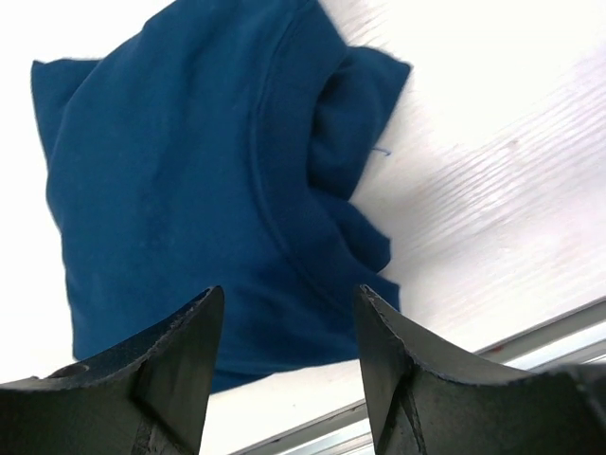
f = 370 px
**I wonder if pixel (441, 427) is further away from the camera than pixel (149, 246). Answer yes or no.**
No.

**I wonder if pixel (154, 285) is further away from the camera than pixel (370, 106). Answer yes or no.**
Yes.

**what depth is the navy t-shirt at (190, 191) at
Answer in a sentence.**
The depth of the navy t-shirt at (190, 191) is 17.3 cm.

**Tell me the distance from the camera to pixel (118, 104). Answer in a sentence.**
The distance from the camera to pixel (118, 104) is 17.1 cm.

